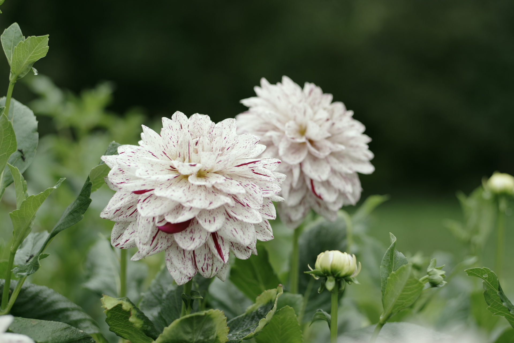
Along the camera's viewing axis, how much farther is the green stem at <501, 234> than the serrated green leaf at <28, 213>? 208 millimetres
depth from camera for the point at <327, 187> 576 millimetres
The green stem at <501, 234> is how far from the serrated green leaf at <28, 213>? 456 millimetres
i need the depth for the point at <124, 171> 438 millimetres
I need to know if the point at <164, 212> is closer than 300 millimetres to the camera. no
From where this photo was taken, how far away is the point at <217, 193>? 437 millimetres
